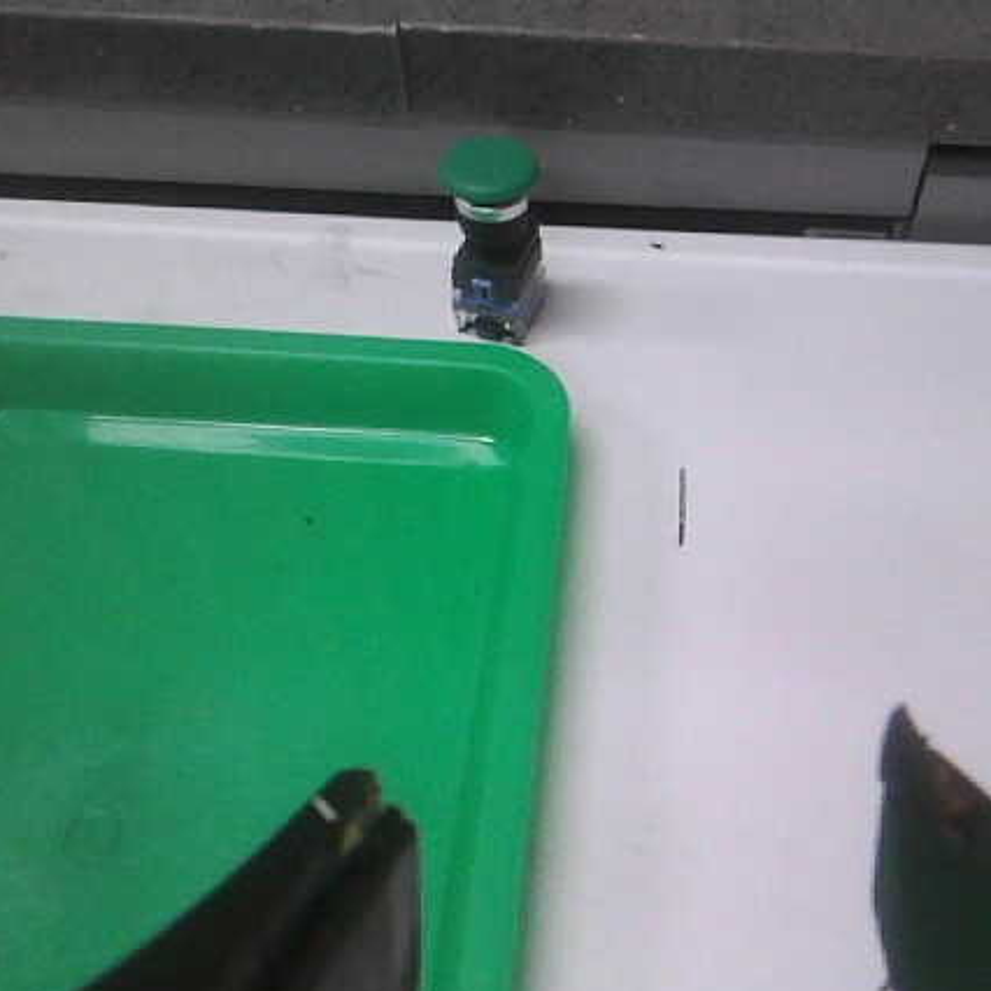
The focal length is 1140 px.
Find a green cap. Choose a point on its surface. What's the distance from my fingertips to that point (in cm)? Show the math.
Where the fingertips would meet: at (645, 845), depth ≈ 11.7 cm
Green cap: at (487, 168), depth ≈ 43.7 cm
Ahead = object depth - fingertip depth = 43.7 - 11.7 = 32.0 cm
Right of the fingertips ≈ -5.2 cm
Down from the fingertips ≈ -17.0 cm
Straight-line distance = √(ahead² + right² + down²) = √(32.0² + (-5.2)² + (-17.0)²) = 36.6 cm
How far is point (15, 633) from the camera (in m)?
0.38
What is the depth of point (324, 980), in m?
0.09
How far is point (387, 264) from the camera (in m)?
0.52
